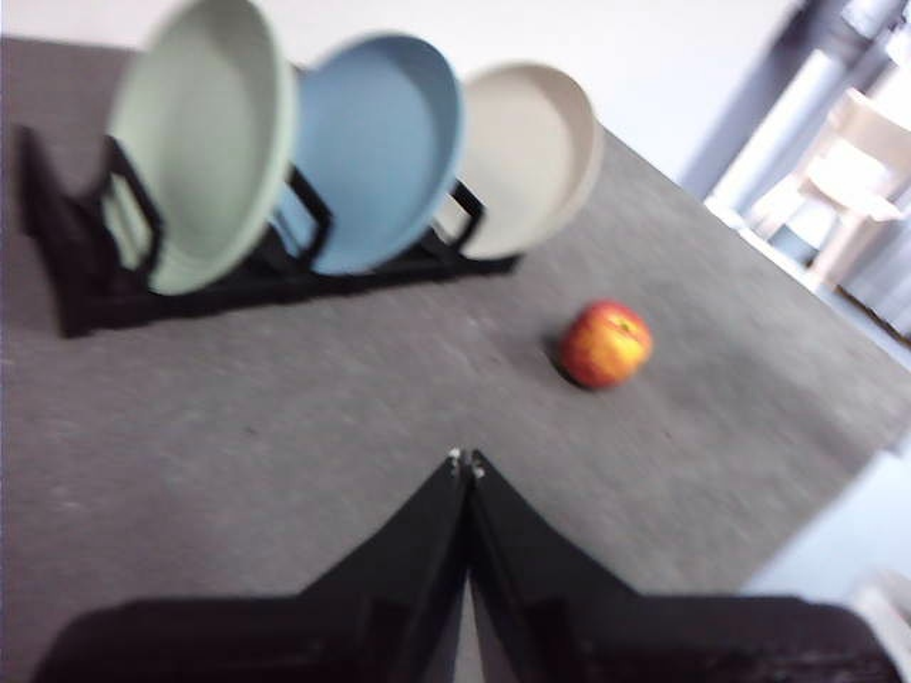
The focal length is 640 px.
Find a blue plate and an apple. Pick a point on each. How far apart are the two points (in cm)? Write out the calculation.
Blue plate: pixel (380, 134), depth ~ 52.1 cm
Apple: pixel (605, 345), depth ~ 53.4 cm
Offset across the image ~ 25.0 cm
Depth offset = 53.4 - 52.1 = 1.3 cm
Straight-line distance = sqrt(offset across the image**2 + depth offset**2) = sqrt(25.0**2 + 1.3**2) = 25.0 cm
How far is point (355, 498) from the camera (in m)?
0.398
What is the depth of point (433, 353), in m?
0.525
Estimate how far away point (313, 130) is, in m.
0.548
